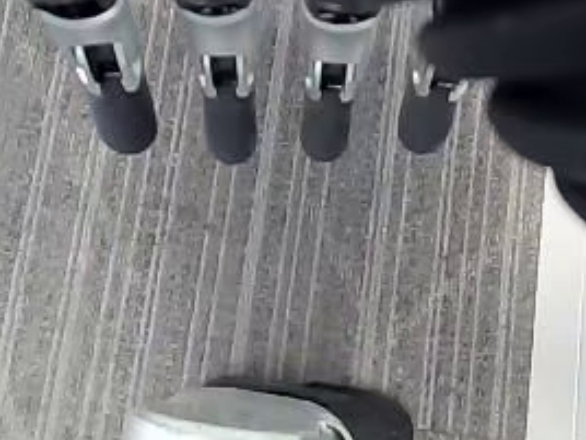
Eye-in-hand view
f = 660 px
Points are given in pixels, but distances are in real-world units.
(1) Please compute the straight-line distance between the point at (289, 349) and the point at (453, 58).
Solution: The point at (453, 58) lies at a distance from the point at (289, 349) of about 53.2 cm.
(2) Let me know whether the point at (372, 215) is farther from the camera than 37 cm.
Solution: Yes
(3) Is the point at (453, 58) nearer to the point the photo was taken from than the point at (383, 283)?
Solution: Yes
